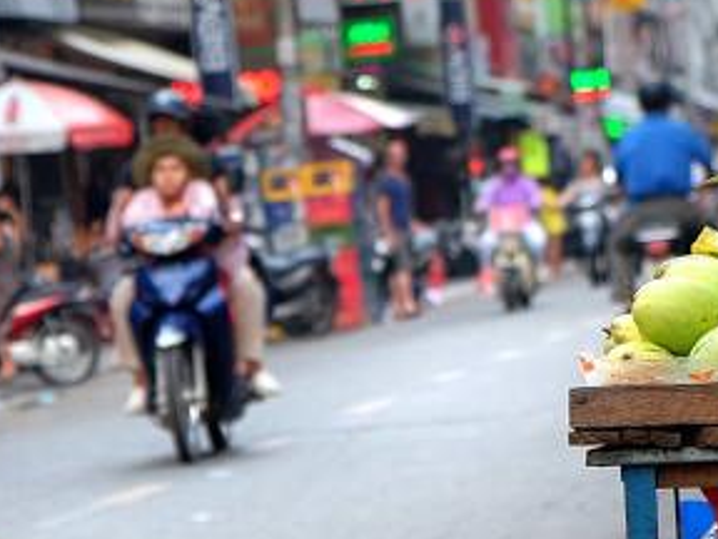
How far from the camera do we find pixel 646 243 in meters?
16.8

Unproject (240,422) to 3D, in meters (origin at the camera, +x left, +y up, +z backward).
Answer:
(0.67, -0.87, -16.25)

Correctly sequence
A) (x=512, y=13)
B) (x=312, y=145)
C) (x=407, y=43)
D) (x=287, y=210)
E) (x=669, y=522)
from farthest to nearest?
(x=512, y=13)
(x=407, y=43)
(x=312, y=145)
(x=287, y=210)
(x=669, y=522)

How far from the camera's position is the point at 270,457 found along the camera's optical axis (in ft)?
45.0

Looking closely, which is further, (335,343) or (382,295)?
(382,295)

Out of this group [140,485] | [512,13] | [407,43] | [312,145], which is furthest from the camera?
[512,13]

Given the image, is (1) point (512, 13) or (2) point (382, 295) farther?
(1) point (512, 13)

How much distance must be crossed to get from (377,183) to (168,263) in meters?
18.5

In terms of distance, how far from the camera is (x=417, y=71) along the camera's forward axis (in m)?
54.1

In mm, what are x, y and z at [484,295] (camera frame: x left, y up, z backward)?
(-1639, -341, -37249)

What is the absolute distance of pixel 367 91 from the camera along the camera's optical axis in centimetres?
5099

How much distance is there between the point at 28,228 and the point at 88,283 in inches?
221

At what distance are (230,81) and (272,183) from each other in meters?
1.87

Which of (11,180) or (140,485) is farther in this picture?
(11,180)

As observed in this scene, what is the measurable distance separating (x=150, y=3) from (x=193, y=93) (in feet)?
11.8

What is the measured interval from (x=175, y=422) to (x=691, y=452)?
9543mm

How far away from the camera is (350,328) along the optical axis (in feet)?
98.0

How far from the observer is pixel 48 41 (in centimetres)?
3289

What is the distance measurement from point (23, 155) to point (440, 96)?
22716 millimetres

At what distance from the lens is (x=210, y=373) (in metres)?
13.8

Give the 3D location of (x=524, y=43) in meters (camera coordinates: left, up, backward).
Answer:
(-3.98, 5.42, -68.63)

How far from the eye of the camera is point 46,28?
32.9 m

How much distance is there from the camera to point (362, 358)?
22.4 metres
